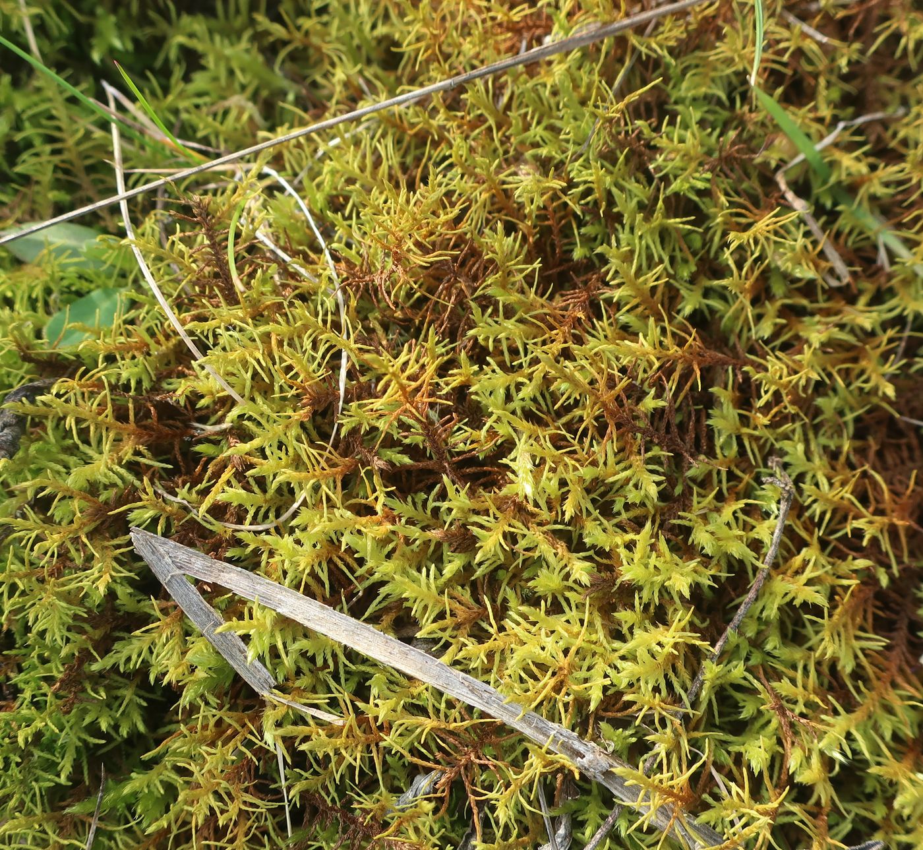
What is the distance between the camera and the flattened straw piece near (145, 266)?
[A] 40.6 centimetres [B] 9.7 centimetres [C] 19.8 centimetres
B

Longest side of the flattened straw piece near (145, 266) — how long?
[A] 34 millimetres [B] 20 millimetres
A

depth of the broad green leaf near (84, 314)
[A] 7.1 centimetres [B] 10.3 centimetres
B

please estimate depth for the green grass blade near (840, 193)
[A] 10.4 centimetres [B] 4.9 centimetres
A

